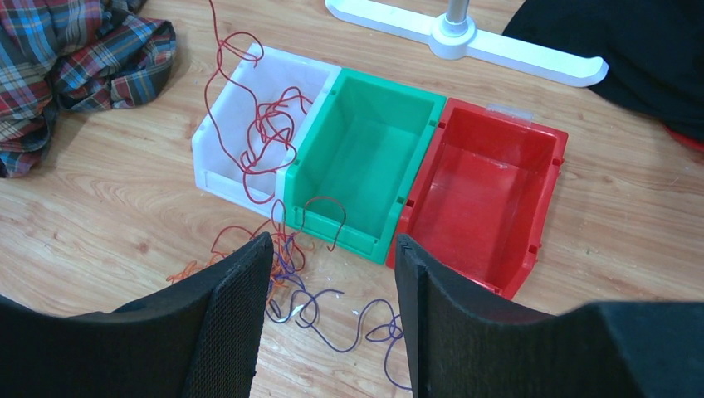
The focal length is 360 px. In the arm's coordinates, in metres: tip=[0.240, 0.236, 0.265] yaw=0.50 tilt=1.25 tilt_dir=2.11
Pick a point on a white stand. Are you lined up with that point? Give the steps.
White stand: at (448, 32)
Going straight down, the gripper lands at: (374, 303)
Error right in the image ≈ 0.107 m
Error up in the image ≈ 0.327 m
Image right, in the arm's axes = (cos(yaw), sin(yaw)) = (cos(0.50), sin(0.50)) = (0.878, 0.479)
Image up, in the arm's axes = (-sin(yaw), cos(yaw)) = (-0.479, 0.878)
Move = error right * image right + error up * image up = 0.107 * (0.878, 0.479) + 0.327 * (-0.479, 0.878) = (-0.063, 0.338) m
New position = tip + move = (0.240, 0.236) + (-0.063, 0.338) = (0.177, 0.574) m
Distance to move = sqrt((-0.063)^2 + 0.338^2) = 0.344 m
Lined up (within 0.02 m)? 0.344 >= 0.02, so no
